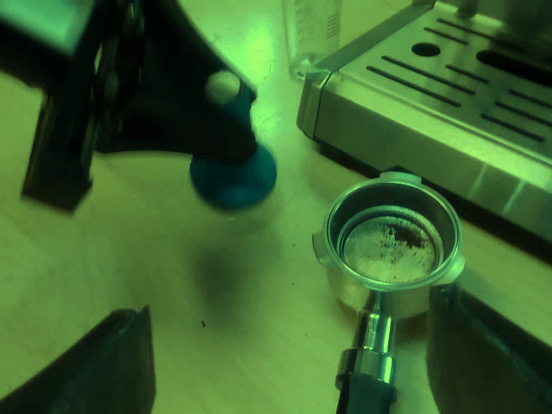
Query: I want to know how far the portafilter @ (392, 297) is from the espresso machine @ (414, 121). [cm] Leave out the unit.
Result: 12.0
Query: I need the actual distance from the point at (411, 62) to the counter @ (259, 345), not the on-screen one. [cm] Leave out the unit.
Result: 19.9
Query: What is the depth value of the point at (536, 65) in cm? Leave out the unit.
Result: 32.7
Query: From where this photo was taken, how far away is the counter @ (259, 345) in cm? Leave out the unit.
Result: 27.1
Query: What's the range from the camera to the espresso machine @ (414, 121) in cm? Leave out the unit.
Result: 29.9
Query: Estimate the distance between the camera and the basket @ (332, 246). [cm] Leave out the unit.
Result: 23.1
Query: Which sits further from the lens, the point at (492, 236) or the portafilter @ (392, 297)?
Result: point at (492, 236)
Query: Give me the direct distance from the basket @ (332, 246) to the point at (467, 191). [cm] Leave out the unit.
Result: 10.1
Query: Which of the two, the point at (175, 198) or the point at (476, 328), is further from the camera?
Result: point at (175, 198)
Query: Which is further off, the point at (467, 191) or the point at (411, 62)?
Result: point at (411, 62)
